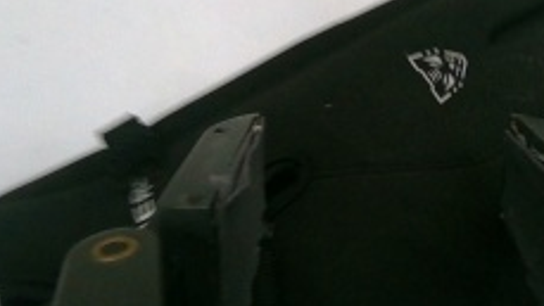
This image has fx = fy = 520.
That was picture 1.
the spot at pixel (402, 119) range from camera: 11.7 centimeters
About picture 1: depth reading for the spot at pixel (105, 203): 11.7 centimeters
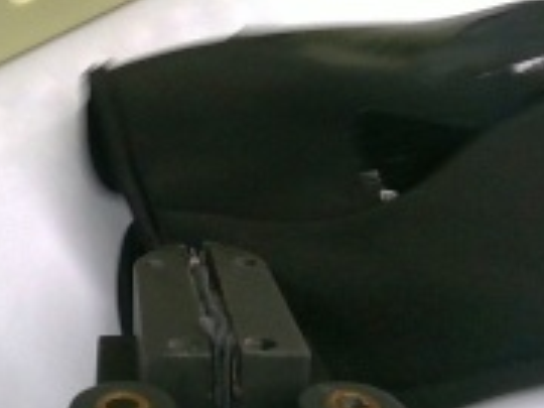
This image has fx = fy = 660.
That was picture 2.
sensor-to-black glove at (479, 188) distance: 13.1 centimeters
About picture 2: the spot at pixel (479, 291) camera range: 11.5 centimeters
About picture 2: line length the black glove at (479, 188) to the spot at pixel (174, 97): 6.3 centimeters
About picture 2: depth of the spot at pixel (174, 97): 14.3 centimeters
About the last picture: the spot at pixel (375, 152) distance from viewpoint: 13.7 centimeters
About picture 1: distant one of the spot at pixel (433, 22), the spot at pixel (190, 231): the spot at pixel (433, 22)
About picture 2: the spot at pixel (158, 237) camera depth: 12.5 centimeters
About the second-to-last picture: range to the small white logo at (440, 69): 12.5 centimeters
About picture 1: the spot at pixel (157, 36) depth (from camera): 15.8 centimeters
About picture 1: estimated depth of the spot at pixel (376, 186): 10.9 centimeters
